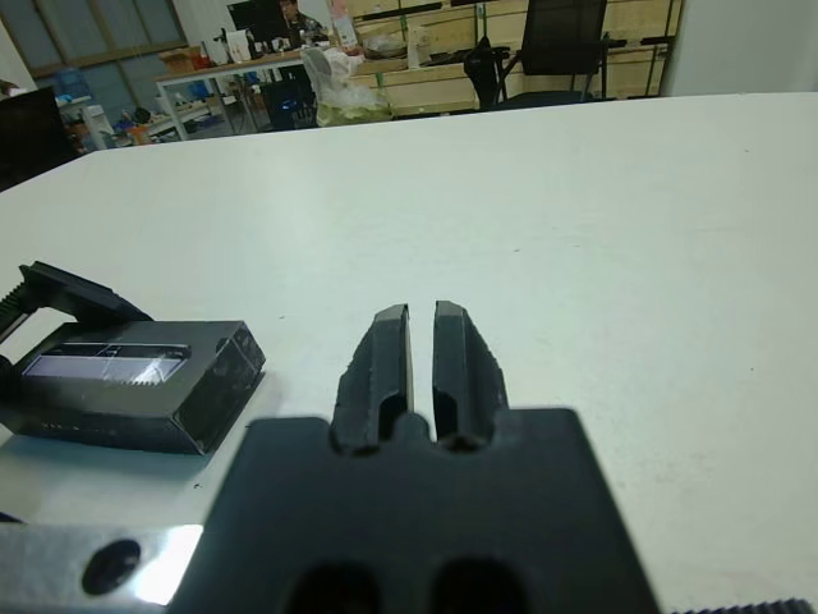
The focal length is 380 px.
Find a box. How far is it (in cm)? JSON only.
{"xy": [210, 395], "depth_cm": 15.6}
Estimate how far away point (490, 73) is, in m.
1.933
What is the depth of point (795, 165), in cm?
29.1
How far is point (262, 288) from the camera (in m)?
0.253
